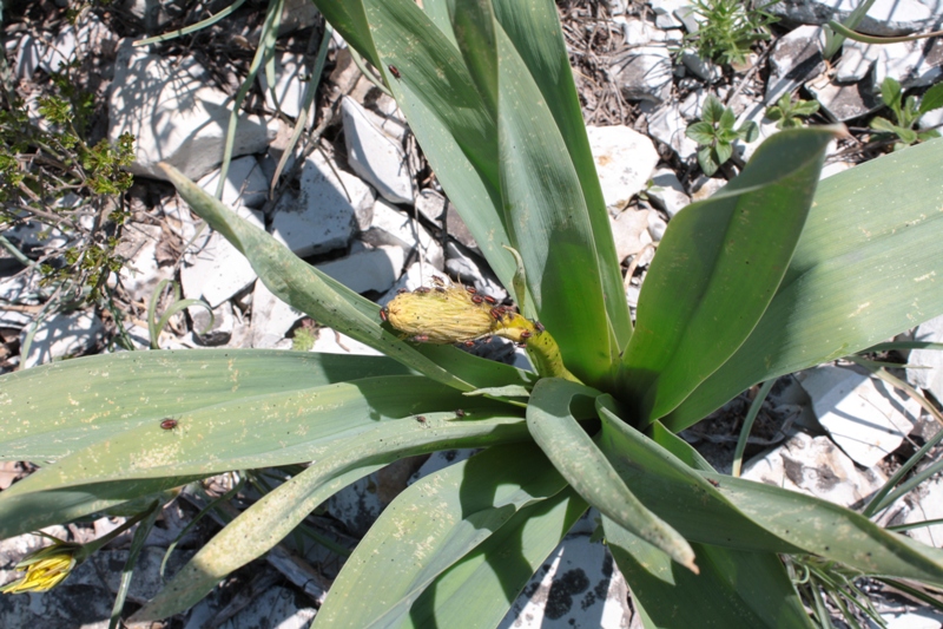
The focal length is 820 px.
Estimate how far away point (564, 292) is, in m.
0.453
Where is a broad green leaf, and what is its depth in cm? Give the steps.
Pixel: (312, 492)
Opposite edges: (136, 616), (518, 425)
Apparent size = √((518 - 136)² + (616 - 425)²) = 427 px
True size ≈ 18.7 cm
Depth = focal length · true size / apparent size = 820 · 18.7 / 427 = 35.9 cm
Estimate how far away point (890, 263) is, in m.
0.411
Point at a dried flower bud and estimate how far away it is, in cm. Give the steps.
Pixel: (439, 315)
Opposite edges: (387, 309), (493, 321)
Apparent size = √((493 - 387)² + (321 - 309)²) = 107 px
True size ≈ 5.0 cm
Depth = focal length · true size / apparent size = 820 · 5.0 / 107 = 38.3 cm
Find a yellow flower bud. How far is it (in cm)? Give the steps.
Pixel: (469, 323)
Opposite edges: (389, 302), (575, 378)
Apparent size = √((575 - 389)² + (378 - 302)²) = 201 px
True size ≈ 9.5 cm
Depth = focal length · true size / apparent size = 820 · 9.5 / 201 = 38.8 cm
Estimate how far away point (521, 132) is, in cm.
40.6
